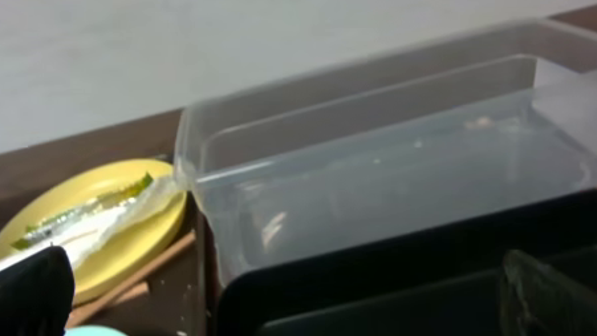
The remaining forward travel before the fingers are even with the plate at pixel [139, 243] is 224 mm.
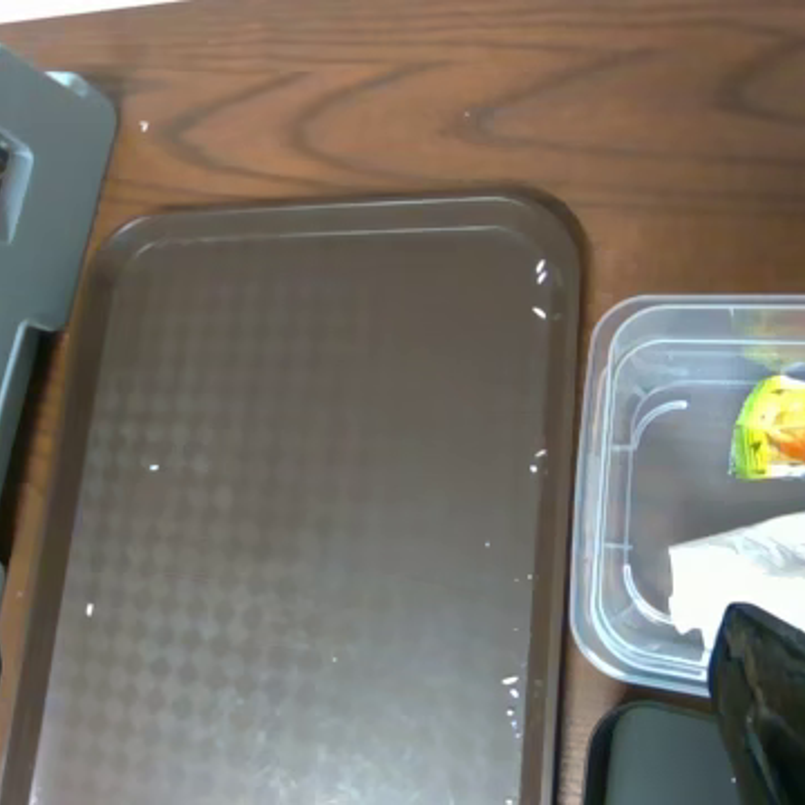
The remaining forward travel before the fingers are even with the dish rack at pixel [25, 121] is 379 mm.
